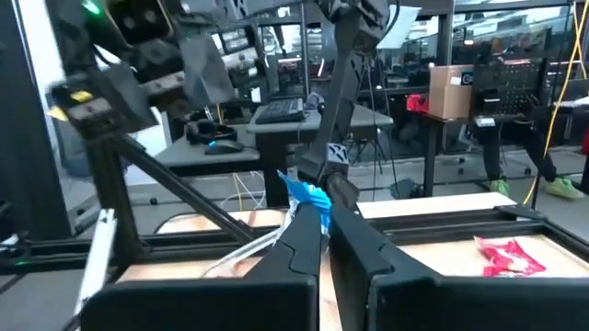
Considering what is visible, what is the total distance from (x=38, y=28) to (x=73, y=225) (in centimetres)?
157.0

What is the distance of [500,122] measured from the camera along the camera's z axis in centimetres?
205.2

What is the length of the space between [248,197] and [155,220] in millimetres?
847

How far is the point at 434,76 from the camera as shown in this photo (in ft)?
7.423

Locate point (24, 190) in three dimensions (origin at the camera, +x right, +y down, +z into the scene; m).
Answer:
(-1.850, 0.170, 1.973)

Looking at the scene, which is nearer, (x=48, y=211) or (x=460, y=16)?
(x=48, y=211)

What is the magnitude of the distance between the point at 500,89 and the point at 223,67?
86.69 inches

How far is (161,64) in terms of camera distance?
0.270m

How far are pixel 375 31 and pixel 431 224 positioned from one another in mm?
360

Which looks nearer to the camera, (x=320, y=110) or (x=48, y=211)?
(x=320, y=110)

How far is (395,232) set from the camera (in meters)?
0.536

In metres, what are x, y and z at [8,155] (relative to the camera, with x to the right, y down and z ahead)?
(-1.840, -0.060, 1.860)

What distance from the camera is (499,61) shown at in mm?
1874

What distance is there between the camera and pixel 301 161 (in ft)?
1.642

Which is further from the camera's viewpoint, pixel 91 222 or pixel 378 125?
pixel 91 222

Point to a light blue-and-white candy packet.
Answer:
(306, 195)

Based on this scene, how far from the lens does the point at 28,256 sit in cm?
53.3

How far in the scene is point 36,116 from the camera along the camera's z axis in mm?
1867
